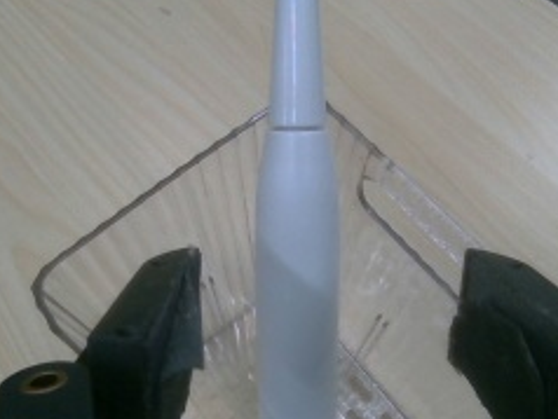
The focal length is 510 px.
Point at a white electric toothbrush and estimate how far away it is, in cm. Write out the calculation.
Position in the image: (296, 260)
Opposite edges: (256, 250), (338, 250)
Size in the image = 338 - 256 = 82 px
Physical size ≈ 2.0 cm
Distance from the camera = focal length · physical size / size in the image = 510 · 2.0 / 82 = 12.4 cm
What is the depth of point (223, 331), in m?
0.225
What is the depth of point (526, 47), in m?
0.304
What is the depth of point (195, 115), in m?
0.278
